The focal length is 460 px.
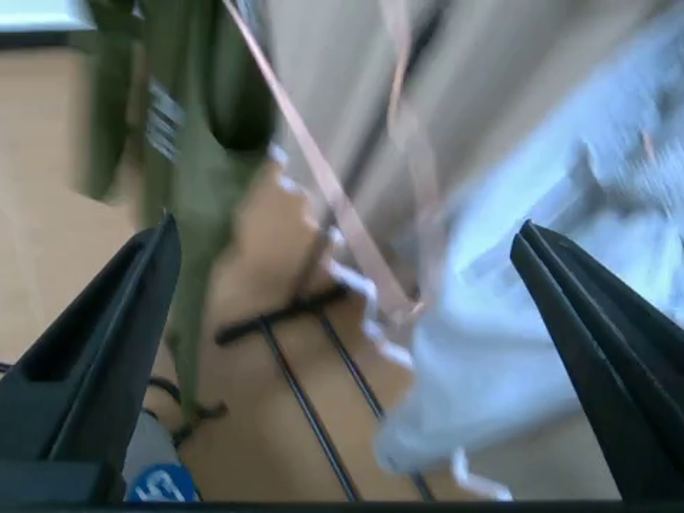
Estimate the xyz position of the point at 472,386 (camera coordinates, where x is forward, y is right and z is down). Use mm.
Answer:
(524, 145, 146)

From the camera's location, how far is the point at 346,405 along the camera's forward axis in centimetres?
119.5

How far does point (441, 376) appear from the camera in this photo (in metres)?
0.592

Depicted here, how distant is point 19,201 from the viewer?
1244 mm

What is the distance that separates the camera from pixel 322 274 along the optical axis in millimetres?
1380

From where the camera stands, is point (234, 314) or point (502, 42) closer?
point (502, 42)

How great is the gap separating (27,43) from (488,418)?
192.5cm

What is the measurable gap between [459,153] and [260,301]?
0.668 metres

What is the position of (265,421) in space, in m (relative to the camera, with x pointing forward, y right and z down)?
(1.120, -0.187, 0.404)

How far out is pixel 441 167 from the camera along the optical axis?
41.03 inches

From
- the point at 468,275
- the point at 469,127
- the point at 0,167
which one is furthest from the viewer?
the point at 0,167

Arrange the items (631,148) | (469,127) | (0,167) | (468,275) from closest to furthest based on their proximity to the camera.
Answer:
(631,148) < (468,275) < (469,127) < (0,167)

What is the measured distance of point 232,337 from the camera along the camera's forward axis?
1.202 m

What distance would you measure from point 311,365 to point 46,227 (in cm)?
82.2

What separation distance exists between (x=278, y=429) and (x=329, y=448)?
13.3cm

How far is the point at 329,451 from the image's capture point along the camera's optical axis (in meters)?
1.116

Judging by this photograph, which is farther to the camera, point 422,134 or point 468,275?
point 422,134

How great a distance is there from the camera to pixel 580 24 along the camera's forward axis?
0.677 metres

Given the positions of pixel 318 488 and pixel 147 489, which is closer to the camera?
pixel 147 489

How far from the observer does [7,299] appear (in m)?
1.087

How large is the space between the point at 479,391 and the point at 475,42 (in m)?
0.609

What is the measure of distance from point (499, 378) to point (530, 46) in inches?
22.51

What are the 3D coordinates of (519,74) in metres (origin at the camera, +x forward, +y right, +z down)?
(0.809, 0.304, -0.312)
